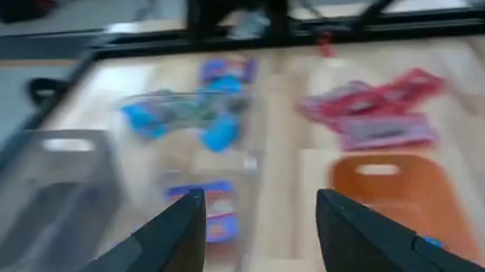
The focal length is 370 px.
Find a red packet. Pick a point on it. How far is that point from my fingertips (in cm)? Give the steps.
Where the fingertips would meet: pixel (262, 204), depth ≈ 11.0 cm
Red packet: pixel (368, 132), depth ≈ 45.6 cm
Forward = object depth - fingertip depth = 45.6 - 11.0 = 34.6 cm
Right of the fingertips ≈ 16.3 cm
Down from the fingertips ≈ -2.8 cm
Total distance = sqrt(forward^2 + right^2 + down^2) = sqrt(34.6^2 + 16.3^2 + (-2.8)^2) = 38.3 cm
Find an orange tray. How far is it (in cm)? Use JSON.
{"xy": [396, 182], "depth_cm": 36.1}
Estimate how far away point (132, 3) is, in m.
3.84
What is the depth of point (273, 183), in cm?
42.4
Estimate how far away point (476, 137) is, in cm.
43.3
